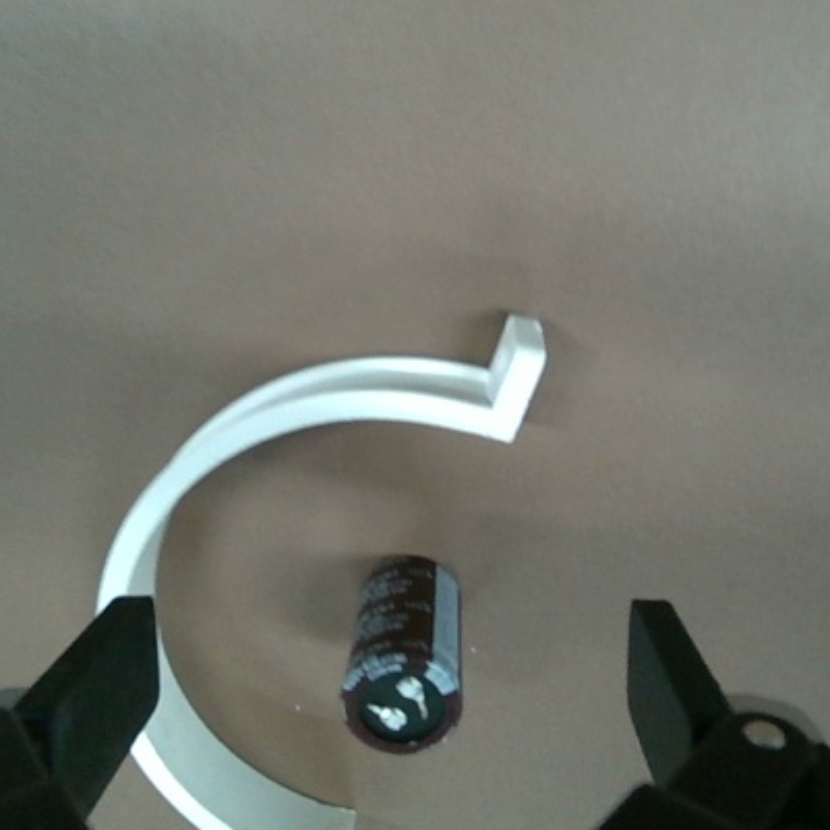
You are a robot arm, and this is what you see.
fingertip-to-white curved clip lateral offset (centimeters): left by 5.9
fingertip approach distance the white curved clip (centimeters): 6.5
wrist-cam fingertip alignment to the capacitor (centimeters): right by 0.1, down by 2.4
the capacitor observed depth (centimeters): 19.1
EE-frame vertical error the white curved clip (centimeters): down by 7.4
